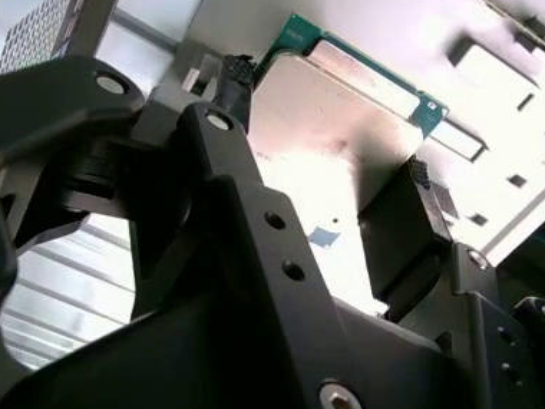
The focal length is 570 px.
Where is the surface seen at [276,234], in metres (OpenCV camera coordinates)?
(0.001, 0.005, 0.088)

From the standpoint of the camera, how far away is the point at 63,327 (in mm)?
488

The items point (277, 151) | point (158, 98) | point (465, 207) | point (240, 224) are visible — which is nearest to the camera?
point (240, 224)

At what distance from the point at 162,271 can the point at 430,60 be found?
0.292m

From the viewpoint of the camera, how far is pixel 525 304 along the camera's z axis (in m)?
0.124

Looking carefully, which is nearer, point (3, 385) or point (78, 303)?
point (3, 385)

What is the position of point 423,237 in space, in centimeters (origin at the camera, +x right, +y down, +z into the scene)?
(3.6, 0.8, 13.5)

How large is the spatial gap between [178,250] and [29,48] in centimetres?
18.6

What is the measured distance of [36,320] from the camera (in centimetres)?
48.3

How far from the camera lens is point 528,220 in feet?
1.393

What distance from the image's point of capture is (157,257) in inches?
4.22

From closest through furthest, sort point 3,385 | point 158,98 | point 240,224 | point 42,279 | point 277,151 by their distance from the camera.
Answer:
1. point 3,385
2. point 240,224
3. point 158,98
4. point 277,151
5. point 42,279

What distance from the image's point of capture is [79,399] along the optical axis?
61mm

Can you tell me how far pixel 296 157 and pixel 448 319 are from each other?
59 millimetres

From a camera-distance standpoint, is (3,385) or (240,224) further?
(240,224)

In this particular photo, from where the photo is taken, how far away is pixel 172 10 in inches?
13.42

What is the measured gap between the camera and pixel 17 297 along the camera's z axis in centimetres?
46.8

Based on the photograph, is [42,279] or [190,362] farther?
[42,279]

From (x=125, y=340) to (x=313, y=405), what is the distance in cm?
2.5

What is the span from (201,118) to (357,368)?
0.196 ft

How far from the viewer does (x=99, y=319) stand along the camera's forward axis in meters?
0.483

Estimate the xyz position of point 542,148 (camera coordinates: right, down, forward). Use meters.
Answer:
(0.186, -0.038, 0.391)

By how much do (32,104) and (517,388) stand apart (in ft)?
0.296
